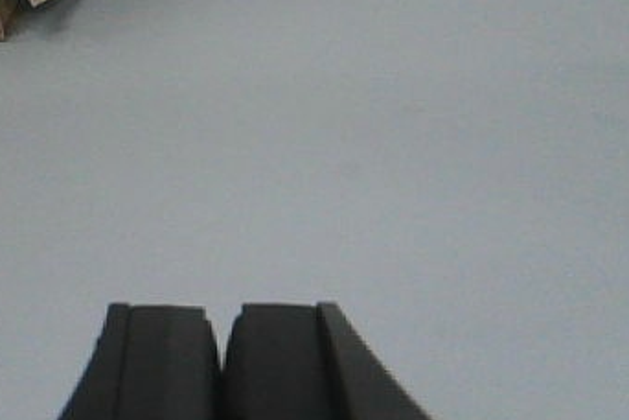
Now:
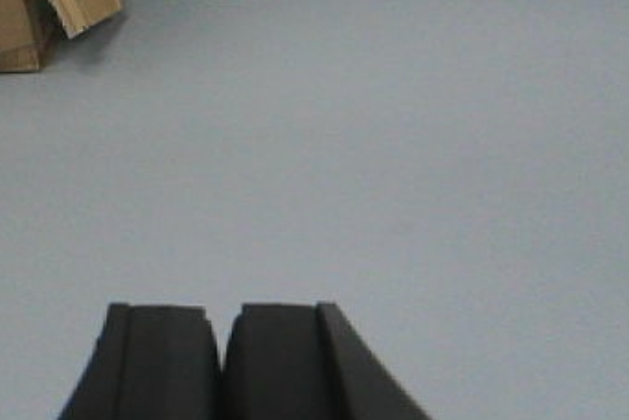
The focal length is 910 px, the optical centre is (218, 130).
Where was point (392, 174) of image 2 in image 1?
[340, 121]
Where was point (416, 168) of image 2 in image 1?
[362, 115]
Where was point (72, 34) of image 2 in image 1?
[35, 2]
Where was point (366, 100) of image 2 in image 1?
[316, 57]
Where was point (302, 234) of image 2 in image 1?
[258, 177]
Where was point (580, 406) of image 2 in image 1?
[510, 312]
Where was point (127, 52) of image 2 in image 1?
[89, 20]
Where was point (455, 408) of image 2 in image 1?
[398, 318]
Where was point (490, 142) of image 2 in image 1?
[430, 91]
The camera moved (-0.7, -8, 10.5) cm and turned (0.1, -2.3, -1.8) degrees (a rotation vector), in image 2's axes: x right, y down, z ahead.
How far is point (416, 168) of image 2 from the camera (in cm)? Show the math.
In image 1: (362, 115)
Lens distortion: small
Without the rotation = (362, 115) rotated by (-0.1, 2.3, 1.8) degrees = (400, 122)
Shift in y = 122 - 168 = -46 px
Pixels from centre = 122 - 130 = -8 px
Depth = (focal length * move down - pixels from centre * move ahead) / shift = (910 * (-8) - (-8) * 10.5) / (-46) = (-7280 - (-84)) / (-46) = -7196 / (-46) = 156.4 cm
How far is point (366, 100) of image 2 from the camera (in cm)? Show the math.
In image 1: (316, 57)
Lens distortion: small
Without the rotation = (316, 57) rotated by (-0.1, 2.3, 1.8) degrees = (355, 62)
Shift in y = 62 - 100 = -38 px
Pixels from centre = 62 - 130 = -68 px
Depth = (focal length * move down - pixels from centre * move ahead) / shift = (910 * (-8) - (-68) * 10.5) / (-38) = (-7280 - (-714)) / (-38) = -6566 / (-38) = 172.8 cm
